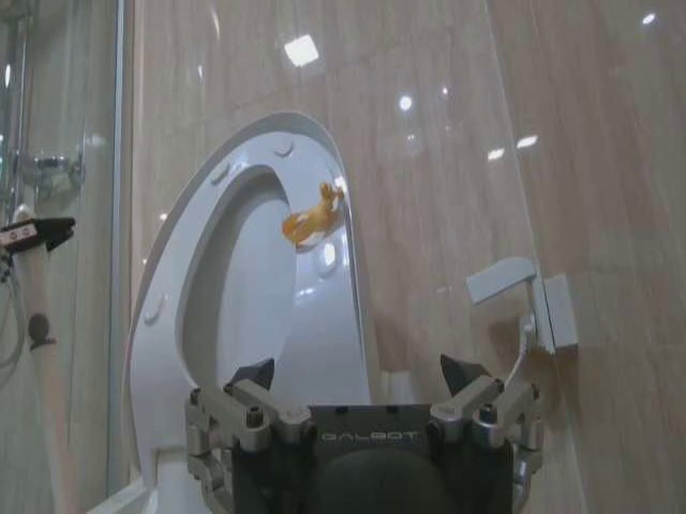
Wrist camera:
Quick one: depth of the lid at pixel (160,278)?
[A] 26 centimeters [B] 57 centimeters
B
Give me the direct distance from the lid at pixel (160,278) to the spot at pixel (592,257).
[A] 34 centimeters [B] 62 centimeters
B
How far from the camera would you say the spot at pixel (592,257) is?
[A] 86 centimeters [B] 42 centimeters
B
